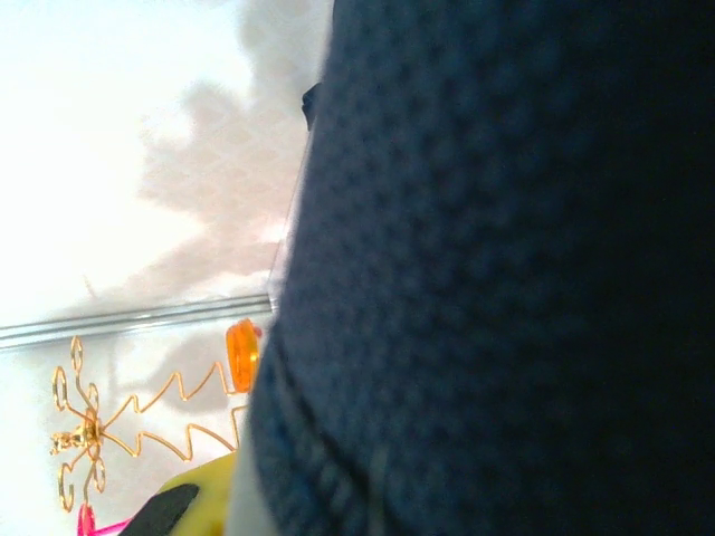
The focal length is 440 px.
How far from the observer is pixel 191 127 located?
46.5 centimetres

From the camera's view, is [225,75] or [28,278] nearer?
[225,75]

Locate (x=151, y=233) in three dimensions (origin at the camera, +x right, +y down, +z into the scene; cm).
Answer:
(-28.8, -5.3, 61.2)

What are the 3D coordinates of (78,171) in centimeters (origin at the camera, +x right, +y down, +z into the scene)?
(-30.0, -10.8, 47.0)

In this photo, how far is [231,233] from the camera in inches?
26.49

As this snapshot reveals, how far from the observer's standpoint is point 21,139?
0.41 metres

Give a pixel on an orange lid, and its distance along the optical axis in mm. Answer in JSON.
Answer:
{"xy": [242, 352], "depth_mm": 526}

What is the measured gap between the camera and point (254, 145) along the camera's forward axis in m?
0.52

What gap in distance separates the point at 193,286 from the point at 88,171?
0.35 meters

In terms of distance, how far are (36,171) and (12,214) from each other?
0.08 m

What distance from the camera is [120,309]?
79.8 centimetres

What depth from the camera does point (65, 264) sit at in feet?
2.02

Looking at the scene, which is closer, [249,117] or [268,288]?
[249,117]

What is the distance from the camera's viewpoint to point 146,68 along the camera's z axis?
0.39 m

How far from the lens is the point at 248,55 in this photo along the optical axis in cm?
40.9

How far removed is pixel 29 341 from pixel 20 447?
172 mm

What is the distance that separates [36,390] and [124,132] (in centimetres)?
54.3

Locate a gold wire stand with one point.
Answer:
(101, 430)
